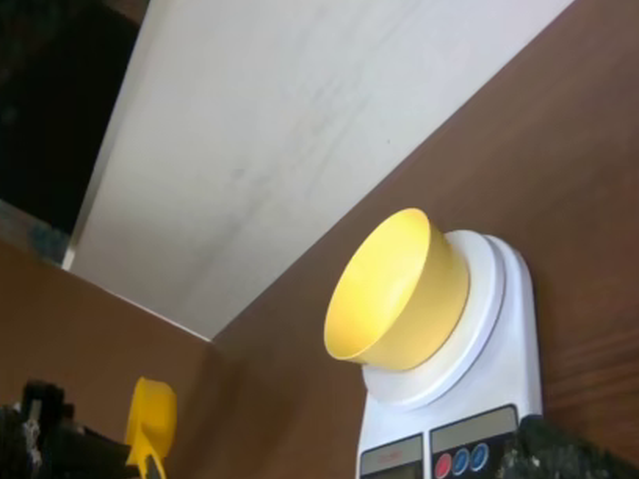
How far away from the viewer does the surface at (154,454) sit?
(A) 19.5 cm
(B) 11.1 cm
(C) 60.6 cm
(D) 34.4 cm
D

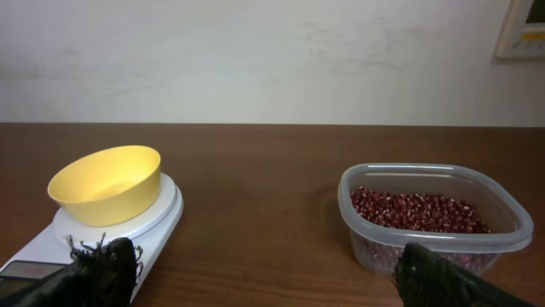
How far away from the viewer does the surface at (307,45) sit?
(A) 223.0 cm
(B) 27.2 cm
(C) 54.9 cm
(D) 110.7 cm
C

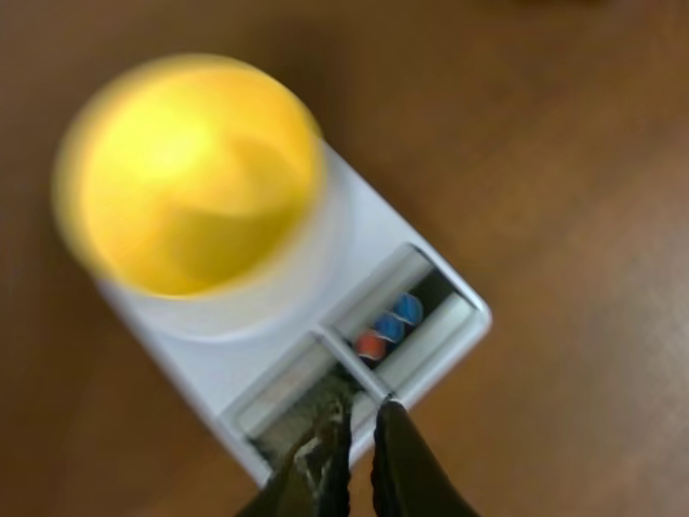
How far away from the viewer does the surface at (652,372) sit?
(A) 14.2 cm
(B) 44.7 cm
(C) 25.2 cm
C

